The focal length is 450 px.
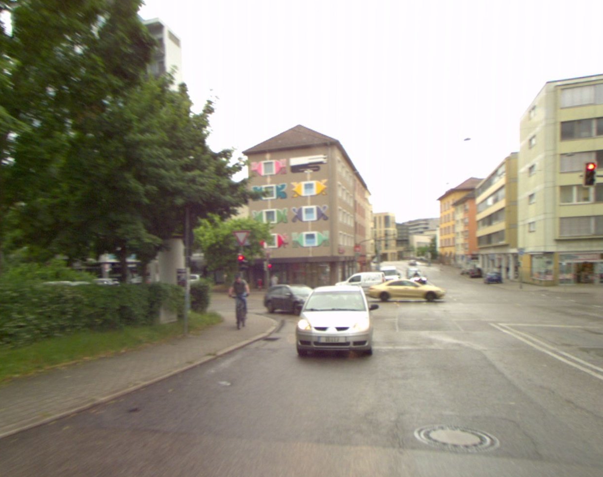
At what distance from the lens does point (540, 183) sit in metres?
48.7

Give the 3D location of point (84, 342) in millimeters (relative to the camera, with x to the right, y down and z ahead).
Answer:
(-4953, 2334, 9447)

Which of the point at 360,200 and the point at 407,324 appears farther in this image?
the point at 360,200

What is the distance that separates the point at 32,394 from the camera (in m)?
6.19

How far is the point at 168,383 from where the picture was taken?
24.6 feet

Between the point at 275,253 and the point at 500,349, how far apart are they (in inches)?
1615

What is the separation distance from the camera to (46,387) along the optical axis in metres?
6.68

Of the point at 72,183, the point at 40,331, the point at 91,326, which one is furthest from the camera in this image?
the point at 91,326

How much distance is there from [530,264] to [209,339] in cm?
4817

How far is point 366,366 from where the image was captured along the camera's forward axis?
9035 mm

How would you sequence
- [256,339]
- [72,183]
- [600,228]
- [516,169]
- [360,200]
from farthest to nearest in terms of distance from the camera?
[360,200], [516,169], [600,228], [256,339], [72,183]

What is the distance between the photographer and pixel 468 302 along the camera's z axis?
2808 centimetres

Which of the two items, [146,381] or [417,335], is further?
[417,335]

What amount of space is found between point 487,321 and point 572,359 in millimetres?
8274

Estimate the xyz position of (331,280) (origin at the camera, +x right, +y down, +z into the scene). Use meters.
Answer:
(3.06, 4.68, 49.52)

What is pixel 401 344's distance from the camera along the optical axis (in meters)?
12.2

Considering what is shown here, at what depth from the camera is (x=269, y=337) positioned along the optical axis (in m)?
14.1

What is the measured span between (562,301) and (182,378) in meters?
27.6

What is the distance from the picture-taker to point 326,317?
10367mm

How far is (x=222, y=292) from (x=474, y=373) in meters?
36.9

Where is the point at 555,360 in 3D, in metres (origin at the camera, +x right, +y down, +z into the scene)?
(5.26, 2.59, 9.79)

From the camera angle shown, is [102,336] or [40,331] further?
[102,336]

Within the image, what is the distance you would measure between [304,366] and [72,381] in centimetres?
452
